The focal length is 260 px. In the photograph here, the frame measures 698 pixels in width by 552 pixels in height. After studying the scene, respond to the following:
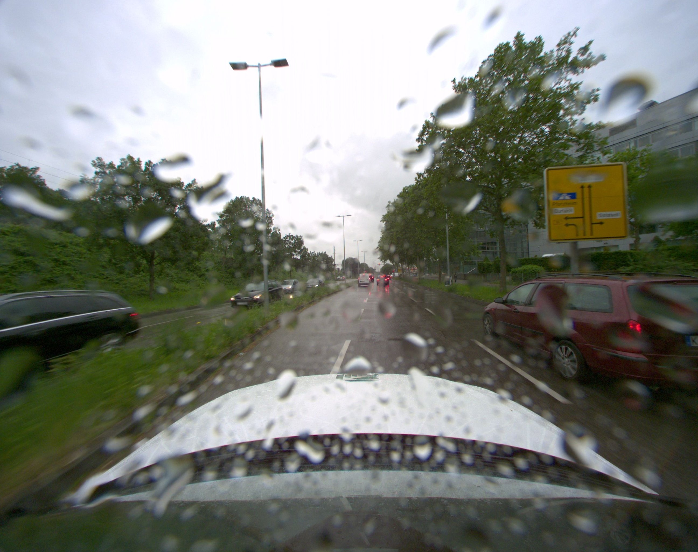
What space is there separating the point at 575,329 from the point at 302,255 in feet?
158

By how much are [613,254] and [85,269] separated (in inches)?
1863

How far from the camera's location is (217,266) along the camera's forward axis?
3980 centimetres

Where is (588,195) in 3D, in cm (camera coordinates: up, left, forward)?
(275, -828, 922)

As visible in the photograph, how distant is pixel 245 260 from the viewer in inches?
1250

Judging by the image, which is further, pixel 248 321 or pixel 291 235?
pixel 291 235

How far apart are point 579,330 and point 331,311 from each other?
902 centimetres

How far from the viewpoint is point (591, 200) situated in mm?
9198

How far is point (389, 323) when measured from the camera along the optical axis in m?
8.36

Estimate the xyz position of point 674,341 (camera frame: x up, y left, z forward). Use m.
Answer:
(-0.63, -3.04, 2.47)

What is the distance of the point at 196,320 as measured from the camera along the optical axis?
22.9 ft

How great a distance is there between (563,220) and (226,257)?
1870 inches

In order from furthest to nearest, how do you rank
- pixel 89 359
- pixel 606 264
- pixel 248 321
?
pixel 606 264
pixel 248 321
pixel 89 359

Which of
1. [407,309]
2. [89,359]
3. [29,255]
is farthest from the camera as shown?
[29,255]

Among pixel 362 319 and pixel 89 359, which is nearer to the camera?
pixel 89 359

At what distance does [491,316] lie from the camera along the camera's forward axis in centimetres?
610

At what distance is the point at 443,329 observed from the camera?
24.6 ft

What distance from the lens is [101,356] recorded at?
3.81 meters

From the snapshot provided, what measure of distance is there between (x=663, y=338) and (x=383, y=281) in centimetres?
3846

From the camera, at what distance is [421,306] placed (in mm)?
12987

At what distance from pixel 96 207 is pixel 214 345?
16.6 meters

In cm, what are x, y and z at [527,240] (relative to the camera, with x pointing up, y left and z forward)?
(128, -662, 998)

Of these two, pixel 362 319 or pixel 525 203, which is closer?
pixel 362 319
